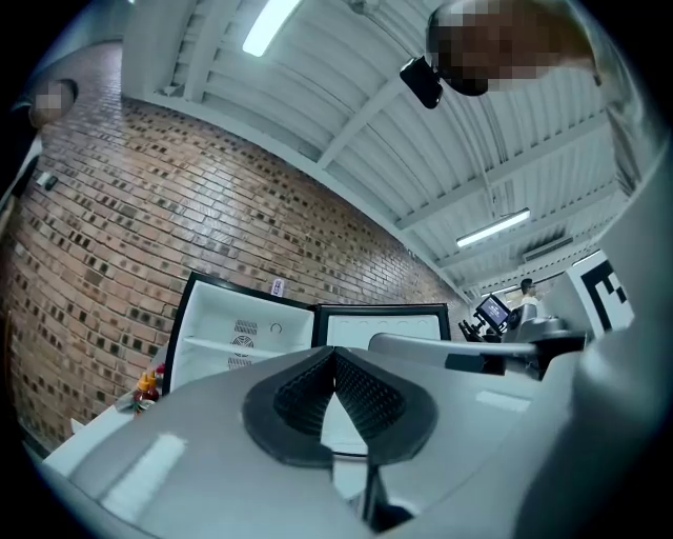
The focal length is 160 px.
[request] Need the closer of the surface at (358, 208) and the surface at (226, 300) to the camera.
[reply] surface at (226, 300)
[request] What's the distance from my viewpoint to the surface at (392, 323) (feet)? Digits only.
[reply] 1.5
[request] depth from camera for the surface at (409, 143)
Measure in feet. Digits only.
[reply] 4.5
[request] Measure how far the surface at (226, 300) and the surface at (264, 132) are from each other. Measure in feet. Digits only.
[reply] 6.0
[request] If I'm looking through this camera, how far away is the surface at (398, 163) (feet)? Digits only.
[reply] 5.3
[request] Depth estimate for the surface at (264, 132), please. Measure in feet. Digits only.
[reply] 4.3
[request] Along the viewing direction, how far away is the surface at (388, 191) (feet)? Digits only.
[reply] 6.5
